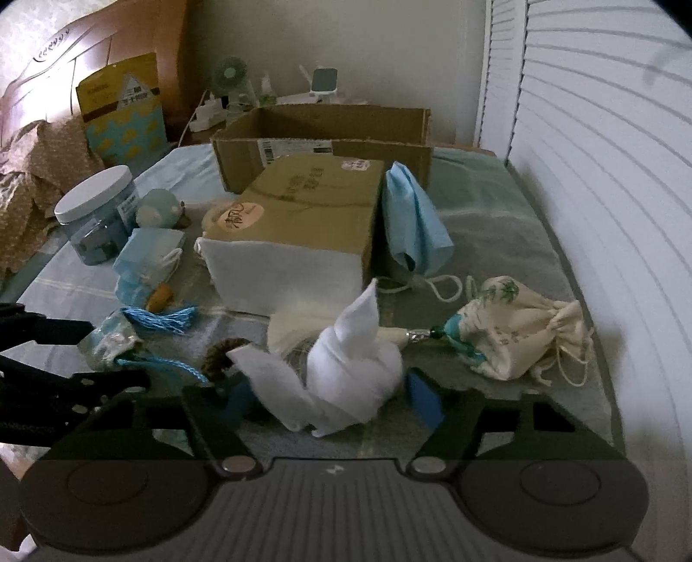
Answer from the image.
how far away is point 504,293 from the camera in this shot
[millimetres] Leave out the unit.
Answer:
164
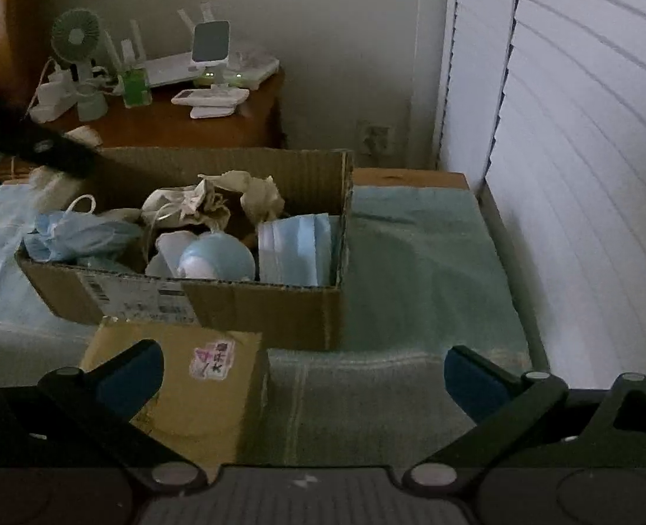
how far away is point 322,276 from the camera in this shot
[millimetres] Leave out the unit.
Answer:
276
